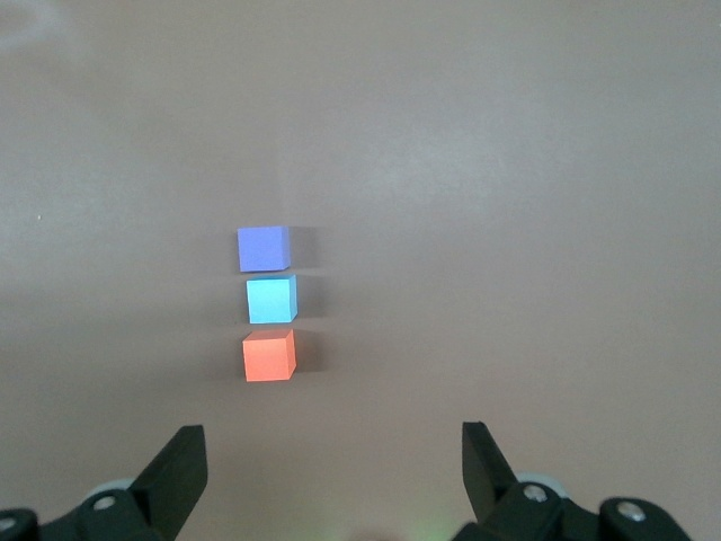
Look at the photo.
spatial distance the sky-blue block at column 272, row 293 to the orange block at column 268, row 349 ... 80 millimeters
